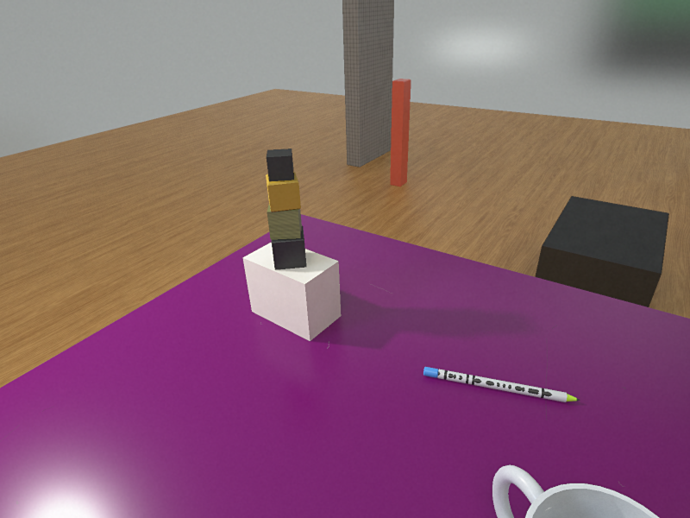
From where this photo was taken, how far away is the block located at [294, 292], in mm? No need to be exact. Digits only.
470
From where this photo was taken, how far away is point [549, 509], in mm? No need to be exact. Digits only.
251
From where this photo was taken, how far away is point [297, 426], in mm? No need to be exact. Digits only.
393
From where this photo was taken, how far away is the cube located at [289, 253], in mm? No need to be exact. Digits only.
469
From where this photo was taken, how far away is point [337, 499], in mm? No need to be exact. Digits only.
336
From where this photo was taken, how far away is the pen located at [499, 385], in mm? No need to be exact. Digits only.
418
900 mm: is point [391, 486] farther than that from the camera? Yes or no?
no
